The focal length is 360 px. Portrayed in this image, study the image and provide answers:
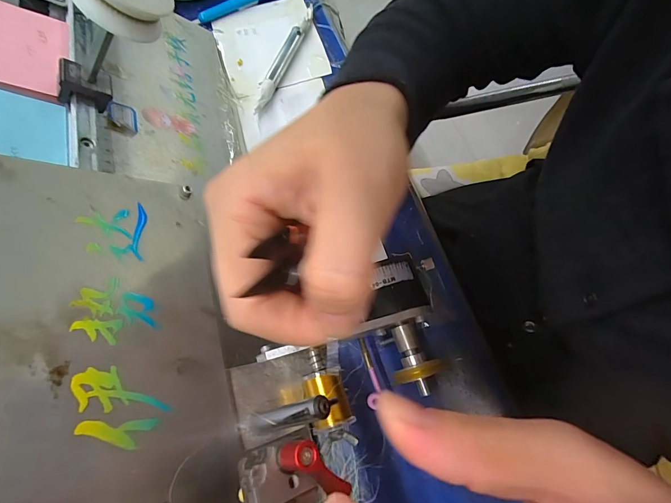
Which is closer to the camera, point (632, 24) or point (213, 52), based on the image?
point (632, 24)

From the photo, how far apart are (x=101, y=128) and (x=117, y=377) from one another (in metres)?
0.180

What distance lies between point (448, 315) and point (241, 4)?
41.6 centimetres

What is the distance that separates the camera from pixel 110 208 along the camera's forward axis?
181 millimetres

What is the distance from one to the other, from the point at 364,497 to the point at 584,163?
0.268m

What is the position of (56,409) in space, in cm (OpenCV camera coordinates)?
(-10.6, 6.0, 13.5)

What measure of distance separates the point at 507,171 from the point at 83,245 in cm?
64.3

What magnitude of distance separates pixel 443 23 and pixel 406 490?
0.322 metres

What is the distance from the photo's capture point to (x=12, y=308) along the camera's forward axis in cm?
13.7

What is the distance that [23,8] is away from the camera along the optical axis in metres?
0.237

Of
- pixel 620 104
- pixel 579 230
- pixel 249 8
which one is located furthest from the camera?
pixel 249 8

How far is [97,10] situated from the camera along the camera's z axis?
0.568ft

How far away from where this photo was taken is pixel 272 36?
0.403 metres

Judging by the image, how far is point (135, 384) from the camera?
0.513ft

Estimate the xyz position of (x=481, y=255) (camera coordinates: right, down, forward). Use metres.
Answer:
(0.171, 0.004, 0.431)

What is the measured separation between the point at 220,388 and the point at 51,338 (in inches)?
3.04

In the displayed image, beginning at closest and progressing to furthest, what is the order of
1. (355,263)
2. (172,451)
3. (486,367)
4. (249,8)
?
(355,263) < (172,451) < (486,367) < (249,8)

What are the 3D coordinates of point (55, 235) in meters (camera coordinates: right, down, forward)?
(-0.128, -0.008, 0.158)

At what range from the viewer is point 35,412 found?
0.427 feet

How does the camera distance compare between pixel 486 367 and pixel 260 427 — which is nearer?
pixel 260 427

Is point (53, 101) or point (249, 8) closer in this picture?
point (53, 101)

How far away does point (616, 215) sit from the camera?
0.228 metres

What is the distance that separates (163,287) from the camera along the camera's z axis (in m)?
0.184
